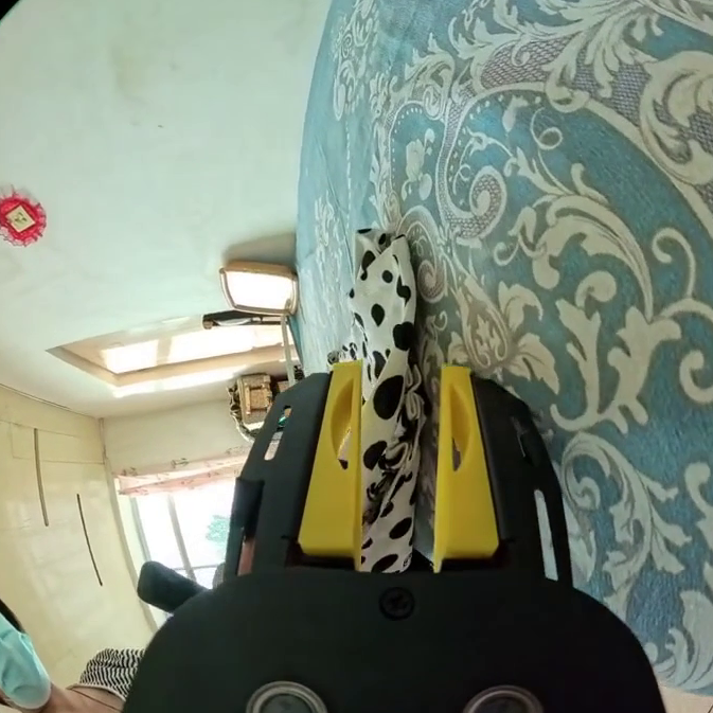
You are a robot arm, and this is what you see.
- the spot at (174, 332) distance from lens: 2.62 metres
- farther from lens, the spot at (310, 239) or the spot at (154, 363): The spot at (154, 363)
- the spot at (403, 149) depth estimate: 0.29 metres
